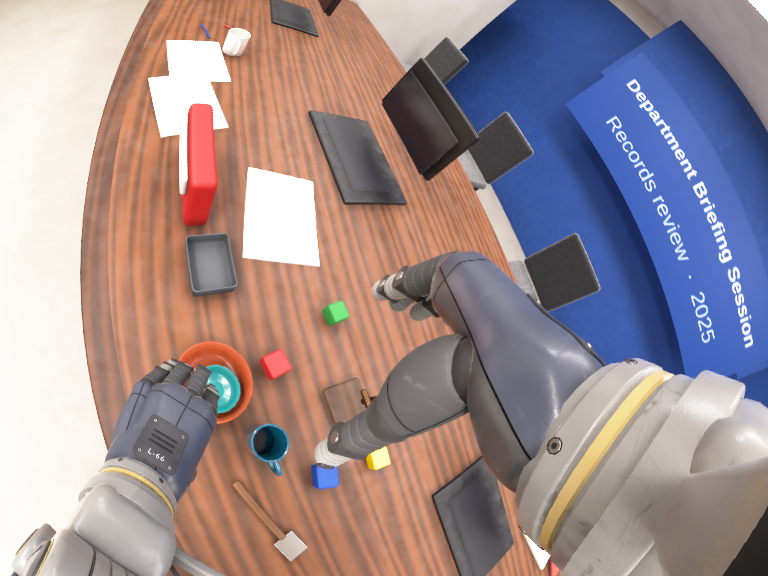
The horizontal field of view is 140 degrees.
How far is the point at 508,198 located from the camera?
3.563m

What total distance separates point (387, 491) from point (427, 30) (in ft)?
11.921

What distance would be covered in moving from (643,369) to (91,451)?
1494 millimetres

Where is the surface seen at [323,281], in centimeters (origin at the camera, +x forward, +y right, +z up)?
(78.3, -15.3, 1.6)

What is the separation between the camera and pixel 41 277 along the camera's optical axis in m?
0.772

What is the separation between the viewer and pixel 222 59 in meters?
0.832

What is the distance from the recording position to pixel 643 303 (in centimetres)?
249.2

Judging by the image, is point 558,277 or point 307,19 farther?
point 558,277

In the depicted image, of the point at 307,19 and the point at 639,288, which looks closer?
the point at 307,19

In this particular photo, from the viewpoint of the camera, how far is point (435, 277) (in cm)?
13.5

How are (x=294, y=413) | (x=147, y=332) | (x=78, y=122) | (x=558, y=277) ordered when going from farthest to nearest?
(x=558, y=277), (x=78, y=122), (x=294, y=413), (x=147, y=332)

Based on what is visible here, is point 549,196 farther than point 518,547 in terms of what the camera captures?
Yes

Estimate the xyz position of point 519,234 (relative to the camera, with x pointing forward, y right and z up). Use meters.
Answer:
(3.530, 1.641, 0.648)

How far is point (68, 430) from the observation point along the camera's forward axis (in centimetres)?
68.1

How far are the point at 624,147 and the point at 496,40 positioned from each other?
7.857ft

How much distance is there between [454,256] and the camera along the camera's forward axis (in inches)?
5.26

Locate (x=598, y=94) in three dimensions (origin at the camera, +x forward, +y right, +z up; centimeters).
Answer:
(217.7, 211.8, 191.1)

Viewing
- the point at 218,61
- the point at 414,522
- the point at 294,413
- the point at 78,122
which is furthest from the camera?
the point at 78,122

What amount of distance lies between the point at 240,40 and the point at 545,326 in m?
1.309

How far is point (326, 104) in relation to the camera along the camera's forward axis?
42.36 inches

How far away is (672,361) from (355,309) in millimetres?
3490

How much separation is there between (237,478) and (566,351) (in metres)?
0.635

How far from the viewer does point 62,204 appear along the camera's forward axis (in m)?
0.899
